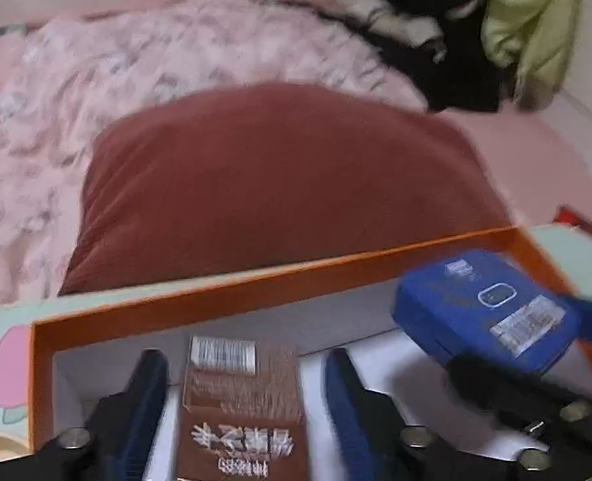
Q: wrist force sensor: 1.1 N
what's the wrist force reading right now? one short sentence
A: The wrist force sensor reads 1.1 N.
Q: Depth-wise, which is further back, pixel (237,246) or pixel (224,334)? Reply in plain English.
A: Of pixel (237,246) and pixel (224,334), the one with the larger depth is pixel (237,246).
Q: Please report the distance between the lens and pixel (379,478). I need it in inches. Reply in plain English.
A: The distance from the camera to pixel (379,478) is 3 inches.
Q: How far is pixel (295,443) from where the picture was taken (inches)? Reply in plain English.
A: The distance from the camera to pixel (295,443) comes out to 4 inches.
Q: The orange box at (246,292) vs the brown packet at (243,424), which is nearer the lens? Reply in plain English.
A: When the orange box at (246,292) and the brown packet at (243,424) are compared by distance to the camera, the closer is the brown packet.
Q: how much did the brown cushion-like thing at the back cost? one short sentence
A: I can't tell its price from the photo.
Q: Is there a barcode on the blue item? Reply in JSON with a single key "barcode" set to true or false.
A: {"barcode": true}
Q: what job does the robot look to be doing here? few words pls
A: packing or unpacking small boxes
